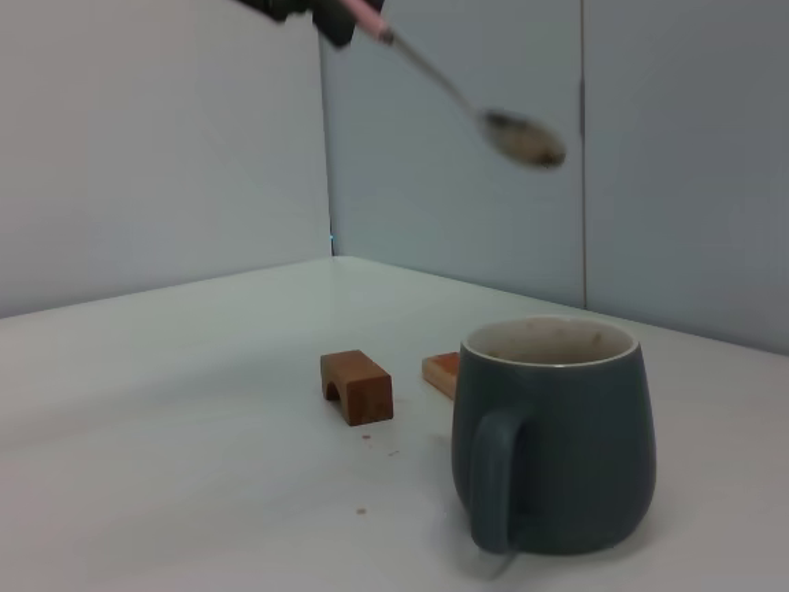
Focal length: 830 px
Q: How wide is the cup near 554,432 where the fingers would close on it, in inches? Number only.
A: 3.5
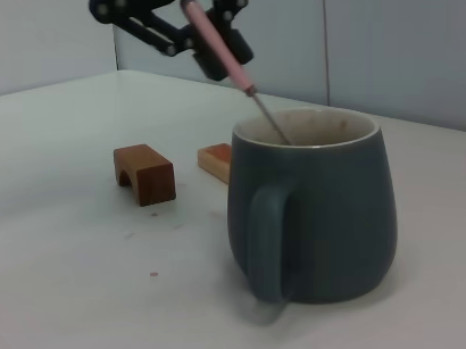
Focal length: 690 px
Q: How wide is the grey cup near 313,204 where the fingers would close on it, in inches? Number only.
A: 3.4
